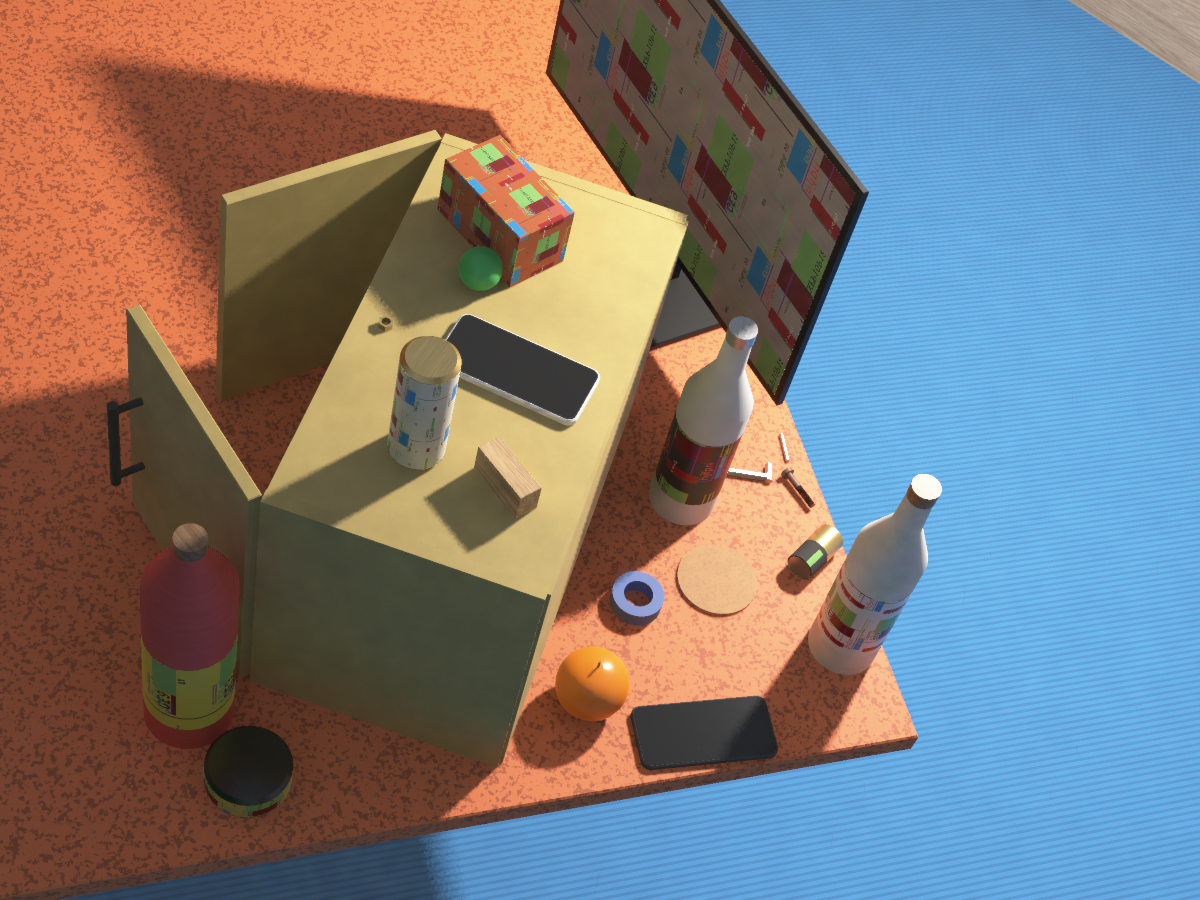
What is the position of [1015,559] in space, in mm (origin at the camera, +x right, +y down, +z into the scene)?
(670, 177, 3121)

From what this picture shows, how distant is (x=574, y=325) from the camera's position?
6.163 feet

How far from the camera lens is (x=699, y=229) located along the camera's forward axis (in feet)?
7.254

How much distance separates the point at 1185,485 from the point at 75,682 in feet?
6.687

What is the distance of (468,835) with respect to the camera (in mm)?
2674

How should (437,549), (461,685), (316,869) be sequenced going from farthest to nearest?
(316,869), (461,685), (437,549)

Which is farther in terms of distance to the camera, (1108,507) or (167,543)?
(1108,507)

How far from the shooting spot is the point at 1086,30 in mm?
3951

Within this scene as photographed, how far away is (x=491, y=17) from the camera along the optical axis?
8.518 feet

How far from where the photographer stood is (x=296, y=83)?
246.0 cm

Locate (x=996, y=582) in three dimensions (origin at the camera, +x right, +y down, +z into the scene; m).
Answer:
(0.632, 0.211, 3.087)

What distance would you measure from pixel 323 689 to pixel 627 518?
1.361ft

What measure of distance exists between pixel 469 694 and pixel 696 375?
16.57 inches

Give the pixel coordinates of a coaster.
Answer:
(716,580)

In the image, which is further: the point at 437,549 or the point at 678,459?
the point at 678,459

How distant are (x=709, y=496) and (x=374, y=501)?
517mm

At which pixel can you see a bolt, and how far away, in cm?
(797,486), 220.6 cm

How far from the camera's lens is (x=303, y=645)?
1867 mm

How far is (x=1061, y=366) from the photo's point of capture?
3.388 metres
